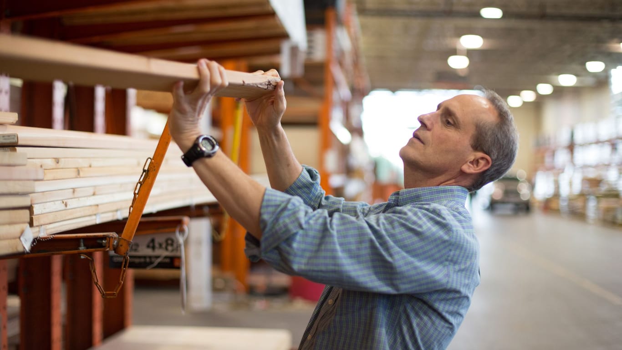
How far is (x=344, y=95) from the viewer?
9.64 metres

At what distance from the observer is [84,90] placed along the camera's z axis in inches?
117

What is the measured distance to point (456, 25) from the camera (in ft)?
62.3

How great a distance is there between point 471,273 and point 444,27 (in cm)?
1920

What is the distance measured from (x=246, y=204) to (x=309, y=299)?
5330 millimetres

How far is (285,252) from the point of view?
1335mm

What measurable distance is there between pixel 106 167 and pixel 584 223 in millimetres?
17154

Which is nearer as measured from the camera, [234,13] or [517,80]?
[234,13]

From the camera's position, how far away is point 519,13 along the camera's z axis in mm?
14773

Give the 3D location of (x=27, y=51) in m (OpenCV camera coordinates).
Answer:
(-0.52, -0.23, 0.96)

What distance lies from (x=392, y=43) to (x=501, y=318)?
58.2 feet

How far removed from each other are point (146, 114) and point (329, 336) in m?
6.59

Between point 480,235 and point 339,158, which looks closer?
point 339,158

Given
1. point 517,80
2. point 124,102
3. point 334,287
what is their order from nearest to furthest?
point 334,287 < point 124,102 < point 517,80

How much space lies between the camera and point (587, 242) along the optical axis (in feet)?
37.2

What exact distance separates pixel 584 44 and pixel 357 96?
7.69 meters

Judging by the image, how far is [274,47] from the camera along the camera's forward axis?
3221 millimetres

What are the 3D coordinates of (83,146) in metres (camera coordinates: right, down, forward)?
(-0.71, -0.09, 1.63)

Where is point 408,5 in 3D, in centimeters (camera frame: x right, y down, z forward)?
(327, -570, 1756)

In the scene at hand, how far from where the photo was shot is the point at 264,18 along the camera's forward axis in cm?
264

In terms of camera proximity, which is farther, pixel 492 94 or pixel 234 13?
pixel 234 13

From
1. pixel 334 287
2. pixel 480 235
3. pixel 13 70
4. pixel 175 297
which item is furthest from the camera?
pixel 480 235

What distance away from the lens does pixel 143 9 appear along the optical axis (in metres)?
2.41
